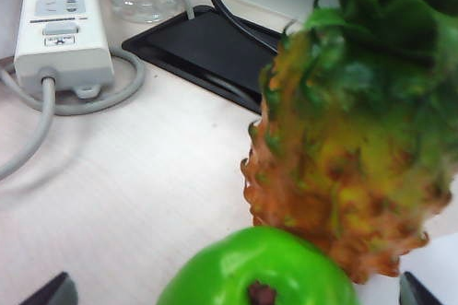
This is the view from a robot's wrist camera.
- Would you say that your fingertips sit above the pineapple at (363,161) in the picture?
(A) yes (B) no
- (B)
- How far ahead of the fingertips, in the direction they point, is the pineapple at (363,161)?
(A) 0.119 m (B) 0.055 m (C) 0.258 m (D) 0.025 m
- (B)
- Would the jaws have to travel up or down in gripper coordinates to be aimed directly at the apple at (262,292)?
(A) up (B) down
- (B)
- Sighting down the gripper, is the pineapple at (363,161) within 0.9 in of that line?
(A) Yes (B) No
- (B)
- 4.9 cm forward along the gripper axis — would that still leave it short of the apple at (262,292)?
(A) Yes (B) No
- (B)
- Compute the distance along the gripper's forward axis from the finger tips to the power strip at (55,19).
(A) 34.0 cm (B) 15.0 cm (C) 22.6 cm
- (C)
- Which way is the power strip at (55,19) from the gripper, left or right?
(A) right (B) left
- (B)
